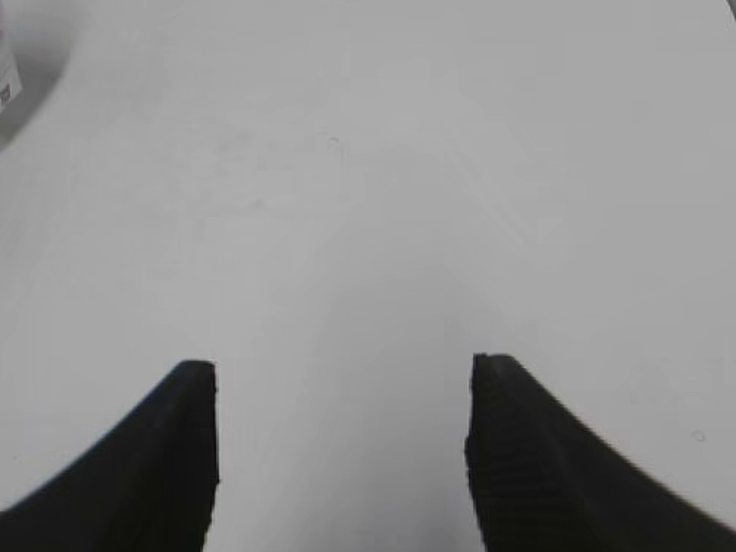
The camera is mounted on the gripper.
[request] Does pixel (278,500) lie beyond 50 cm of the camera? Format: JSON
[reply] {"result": false}
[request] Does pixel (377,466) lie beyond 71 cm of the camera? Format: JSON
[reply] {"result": false}
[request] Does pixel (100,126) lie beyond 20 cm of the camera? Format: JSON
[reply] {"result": true}
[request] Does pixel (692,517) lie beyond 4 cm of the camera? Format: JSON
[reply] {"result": true}
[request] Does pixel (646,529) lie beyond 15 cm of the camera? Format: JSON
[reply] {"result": false}
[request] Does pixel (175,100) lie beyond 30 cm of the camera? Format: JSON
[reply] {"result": true}
